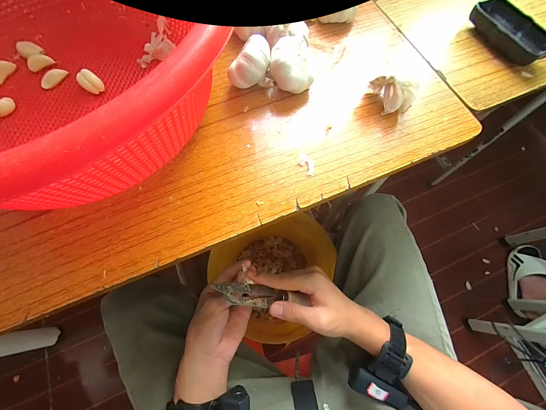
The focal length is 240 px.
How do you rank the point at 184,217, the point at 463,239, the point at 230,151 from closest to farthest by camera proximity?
the point at 184,217
the point at 230,151
the point at 463,239

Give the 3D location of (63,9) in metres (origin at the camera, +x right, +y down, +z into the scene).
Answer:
(-0.259, -0.241, 0.294)

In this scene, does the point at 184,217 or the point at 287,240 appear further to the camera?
the point at 287,240

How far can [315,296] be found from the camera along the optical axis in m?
0.310

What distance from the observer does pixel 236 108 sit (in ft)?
0.913

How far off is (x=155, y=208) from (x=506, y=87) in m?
0.448

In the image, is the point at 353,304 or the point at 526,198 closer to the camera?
the point at 353,304

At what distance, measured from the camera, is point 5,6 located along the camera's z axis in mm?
270

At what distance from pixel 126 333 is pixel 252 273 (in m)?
0.217

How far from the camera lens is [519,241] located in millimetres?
959

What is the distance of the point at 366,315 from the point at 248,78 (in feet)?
1.096

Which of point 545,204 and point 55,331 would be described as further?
point 545,204

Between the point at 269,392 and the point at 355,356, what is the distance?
0.136 meters

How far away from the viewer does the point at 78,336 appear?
0.836m

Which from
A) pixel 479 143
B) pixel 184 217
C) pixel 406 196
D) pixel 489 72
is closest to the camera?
pixel 184 217

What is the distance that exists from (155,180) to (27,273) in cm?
13.3

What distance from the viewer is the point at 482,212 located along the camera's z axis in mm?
1014

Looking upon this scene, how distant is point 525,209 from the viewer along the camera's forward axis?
1.056m

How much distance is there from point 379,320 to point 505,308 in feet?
3.287

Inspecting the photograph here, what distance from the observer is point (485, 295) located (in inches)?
37.54

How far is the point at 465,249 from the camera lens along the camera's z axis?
1037 mm

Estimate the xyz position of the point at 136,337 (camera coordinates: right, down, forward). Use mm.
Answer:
(-205, 198, 360)

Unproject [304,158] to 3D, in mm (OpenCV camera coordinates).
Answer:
(33, -50, 254)
